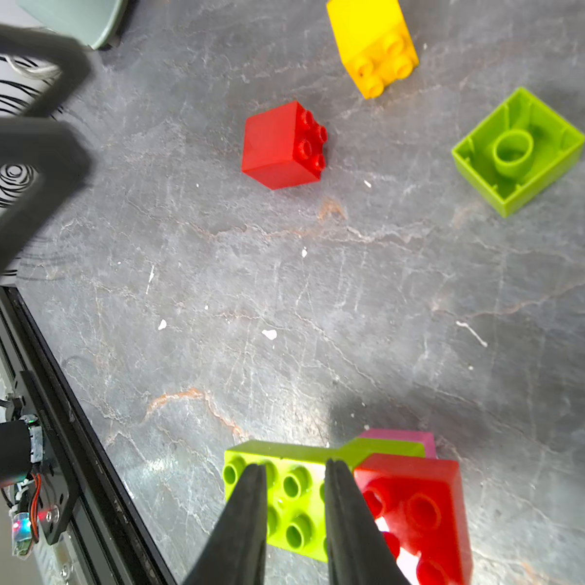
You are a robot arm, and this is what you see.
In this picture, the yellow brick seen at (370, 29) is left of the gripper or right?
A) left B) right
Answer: B
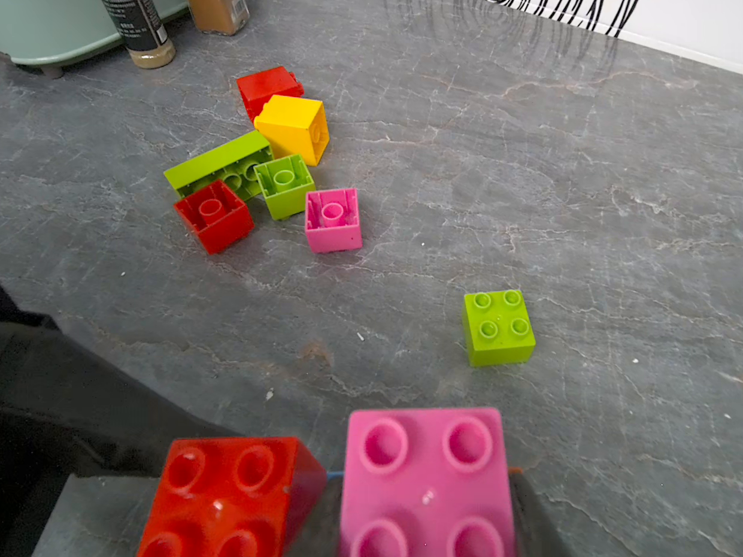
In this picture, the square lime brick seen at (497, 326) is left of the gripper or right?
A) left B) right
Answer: B
